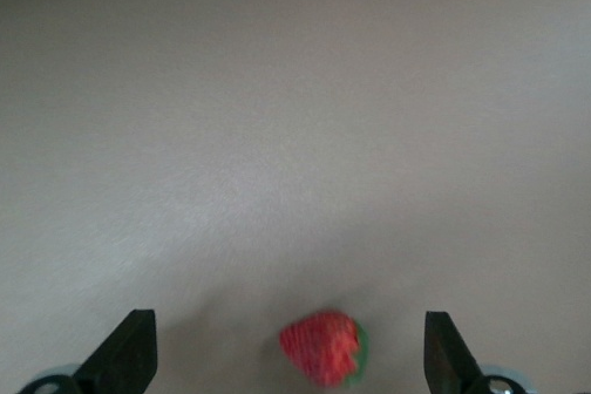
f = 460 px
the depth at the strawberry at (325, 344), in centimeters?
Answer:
20
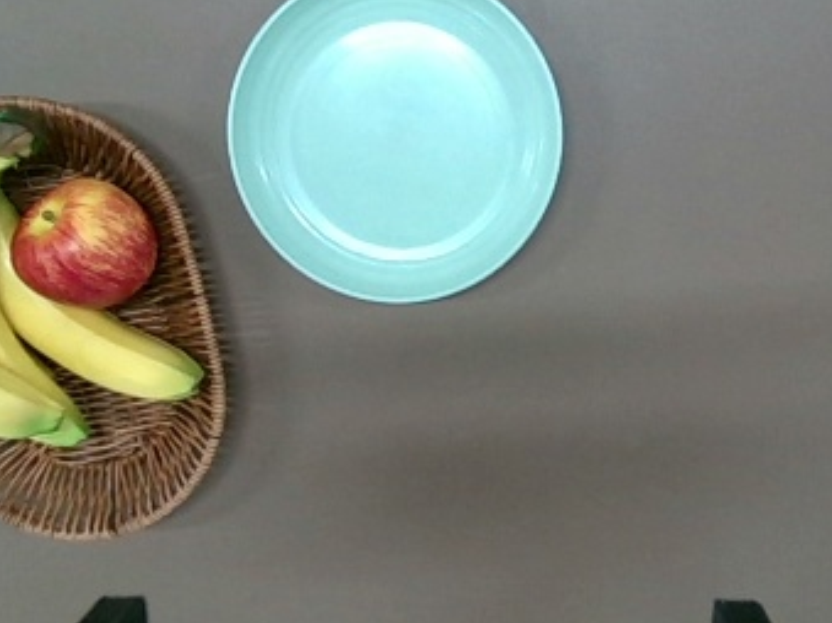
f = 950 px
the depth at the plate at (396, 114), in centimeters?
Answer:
58
